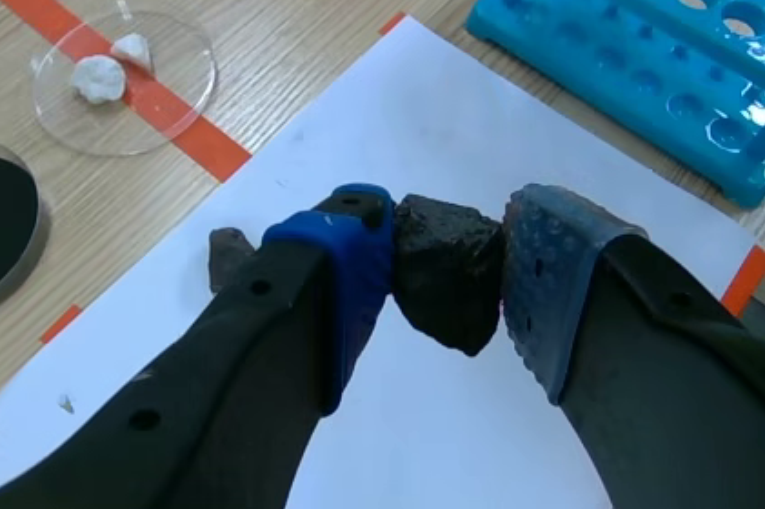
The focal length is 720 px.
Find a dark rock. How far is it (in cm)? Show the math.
Position in the image: (447, 248)
Edges: (449, 204), (449, 348)
Size in the image = 348 - 204 = 144 px
Actual size: about 3.0 cm
Distance = focal length * actual size / size in the image = 720 * 3.0 / 144 = 15.0 cm
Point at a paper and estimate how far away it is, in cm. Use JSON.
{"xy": [447, 502], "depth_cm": 26.7}
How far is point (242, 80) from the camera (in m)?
0.358
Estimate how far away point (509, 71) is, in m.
0.362
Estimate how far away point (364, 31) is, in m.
0.373
